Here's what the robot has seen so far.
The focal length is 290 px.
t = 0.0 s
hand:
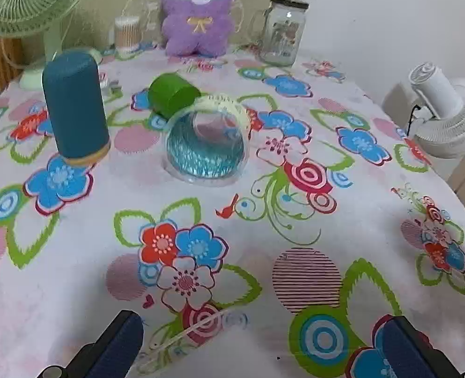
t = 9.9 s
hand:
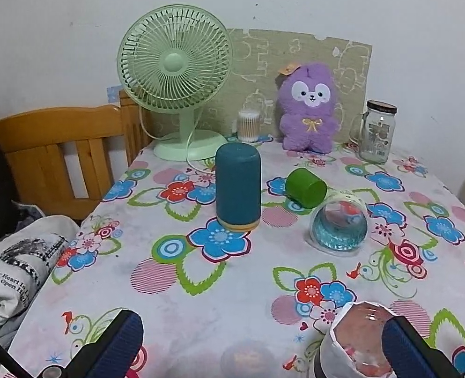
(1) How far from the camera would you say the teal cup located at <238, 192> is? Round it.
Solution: 36 cm
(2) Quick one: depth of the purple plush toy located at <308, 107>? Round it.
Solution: 61 cm
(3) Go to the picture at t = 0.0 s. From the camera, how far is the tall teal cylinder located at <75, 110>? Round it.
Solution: 23 cm
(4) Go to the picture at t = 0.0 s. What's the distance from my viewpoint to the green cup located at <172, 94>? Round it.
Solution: 30 cm
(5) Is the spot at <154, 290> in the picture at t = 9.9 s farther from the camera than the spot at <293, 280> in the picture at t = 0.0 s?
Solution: yes
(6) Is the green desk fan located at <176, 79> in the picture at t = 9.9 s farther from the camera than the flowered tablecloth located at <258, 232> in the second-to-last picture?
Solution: yes
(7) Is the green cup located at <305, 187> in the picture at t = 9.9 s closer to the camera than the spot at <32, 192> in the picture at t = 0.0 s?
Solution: no
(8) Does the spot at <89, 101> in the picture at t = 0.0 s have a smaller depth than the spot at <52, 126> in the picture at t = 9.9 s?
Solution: yes
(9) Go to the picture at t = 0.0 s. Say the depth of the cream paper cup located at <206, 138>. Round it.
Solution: 31 cm
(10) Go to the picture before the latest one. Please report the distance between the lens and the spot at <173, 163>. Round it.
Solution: 26 cm
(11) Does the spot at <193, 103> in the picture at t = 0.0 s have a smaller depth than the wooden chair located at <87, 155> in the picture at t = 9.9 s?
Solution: yes
